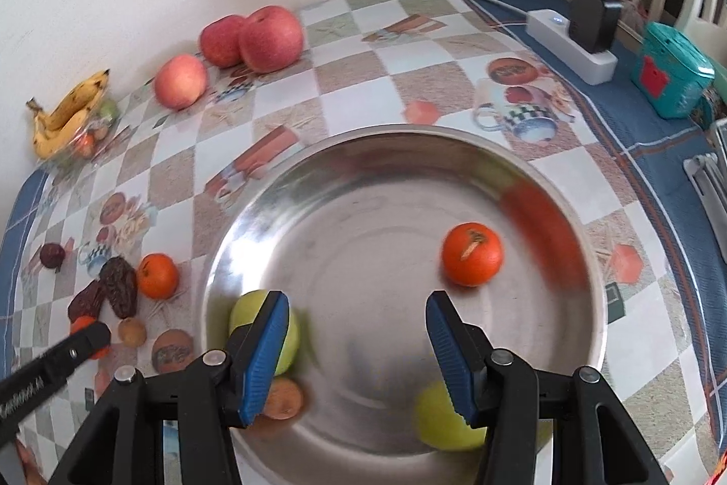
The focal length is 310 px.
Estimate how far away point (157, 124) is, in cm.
33.1
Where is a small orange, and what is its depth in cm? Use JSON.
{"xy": [473, 248], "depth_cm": 15.3}
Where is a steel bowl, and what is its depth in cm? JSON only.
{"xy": [343, 227], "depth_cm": 21.0}
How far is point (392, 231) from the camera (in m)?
0.202
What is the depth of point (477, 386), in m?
0.067
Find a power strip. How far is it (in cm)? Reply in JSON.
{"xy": [547, 25], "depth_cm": 24.8}
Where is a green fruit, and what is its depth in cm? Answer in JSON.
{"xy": [442, 429], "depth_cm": 11.5}
